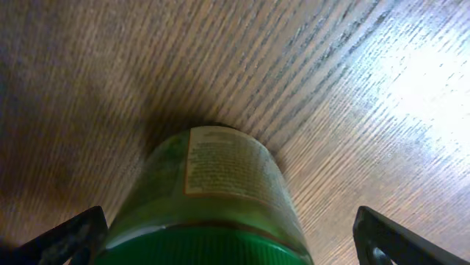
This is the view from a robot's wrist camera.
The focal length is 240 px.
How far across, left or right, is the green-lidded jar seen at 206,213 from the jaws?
left: 0.2 inches
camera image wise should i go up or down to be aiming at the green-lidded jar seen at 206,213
up
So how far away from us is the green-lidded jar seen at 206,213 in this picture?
approx. 2.3 inches
